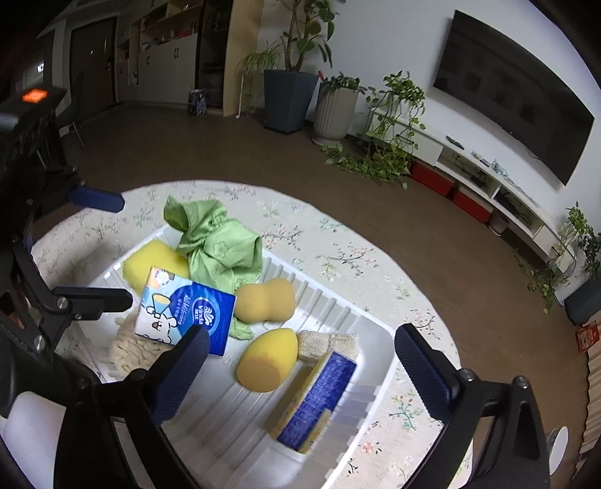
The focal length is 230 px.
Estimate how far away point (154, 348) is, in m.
0.148
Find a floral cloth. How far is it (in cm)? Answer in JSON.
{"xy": [338, 244], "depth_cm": 29.2}
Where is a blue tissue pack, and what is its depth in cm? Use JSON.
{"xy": [187, 308], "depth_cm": 15.3}
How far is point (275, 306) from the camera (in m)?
0.189
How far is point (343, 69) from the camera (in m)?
1.261
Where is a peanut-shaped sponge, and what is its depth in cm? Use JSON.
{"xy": [262, 301], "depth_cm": 18.8}
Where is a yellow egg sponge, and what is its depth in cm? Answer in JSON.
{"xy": [266, 359], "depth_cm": 15.5}
